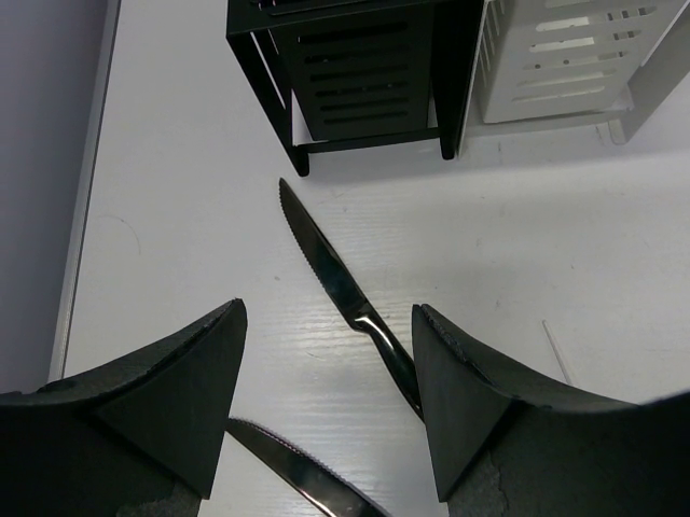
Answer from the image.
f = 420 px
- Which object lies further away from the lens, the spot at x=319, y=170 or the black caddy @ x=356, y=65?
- The spot at x=319, y=170.
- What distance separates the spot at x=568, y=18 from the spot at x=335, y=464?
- ~255 millimetres.
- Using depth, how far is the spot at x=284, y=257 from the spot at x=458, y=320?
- ~121 millimetres.
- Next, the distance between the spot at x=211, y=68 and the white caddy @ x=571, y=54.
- ~265 millimetres.
